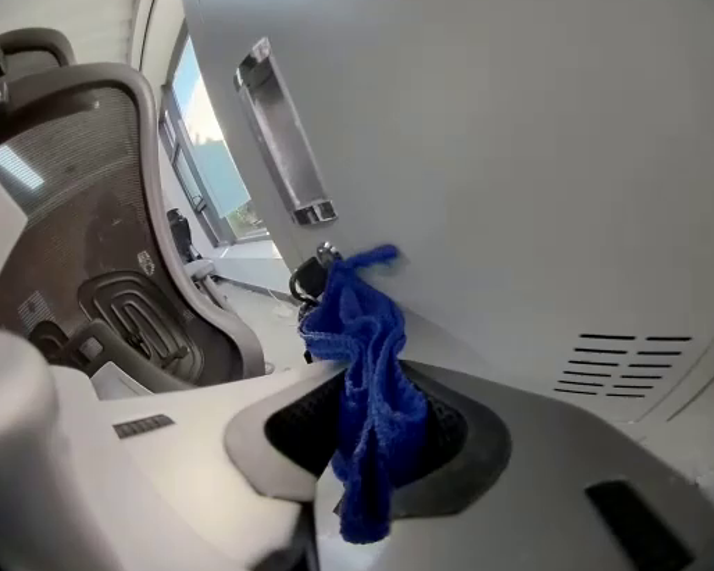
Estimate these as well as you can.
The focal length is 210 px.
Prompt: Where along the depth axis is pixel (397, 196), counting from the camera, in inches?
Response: Close to 3.4 in.

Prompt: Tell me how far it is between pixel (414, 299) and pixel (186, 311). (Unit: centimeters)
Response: It comes to 45.4 cm.

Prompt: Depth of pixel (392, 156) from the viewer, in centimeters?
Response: Estimated at 7.5 cm.

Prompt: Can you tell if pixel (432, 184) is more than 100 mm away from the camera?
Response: no

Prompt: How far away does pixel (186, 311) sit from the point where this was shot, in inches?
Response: About 14.5 in.

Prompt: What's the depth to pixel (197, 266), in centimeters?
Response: The depth is 53.3 cm.

